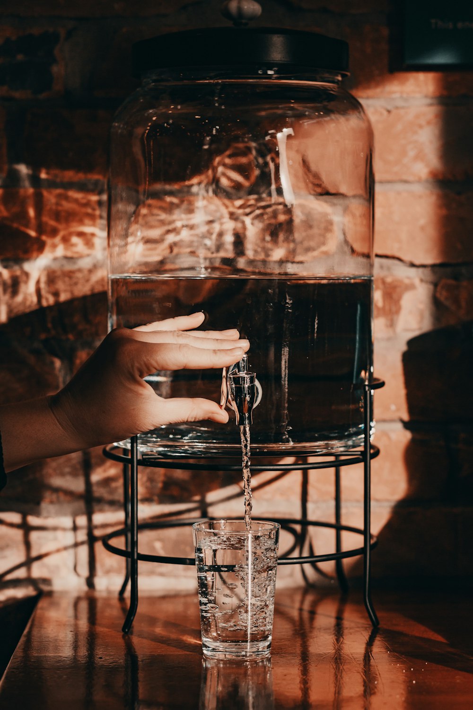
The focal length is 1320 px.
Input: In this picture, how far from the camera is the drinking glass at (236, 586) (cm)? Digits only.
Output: 105.9
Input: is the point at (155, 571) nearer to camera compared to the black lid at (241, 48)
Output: No
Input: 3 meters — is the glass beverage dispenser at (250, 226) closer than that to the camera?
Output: Yes
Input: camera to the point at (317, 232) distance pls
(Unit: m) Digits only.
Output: 1.193
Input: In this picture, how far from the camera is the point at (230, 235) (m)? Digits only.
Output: 1.183
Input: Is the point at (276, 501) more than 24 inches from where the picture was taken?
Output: Yes
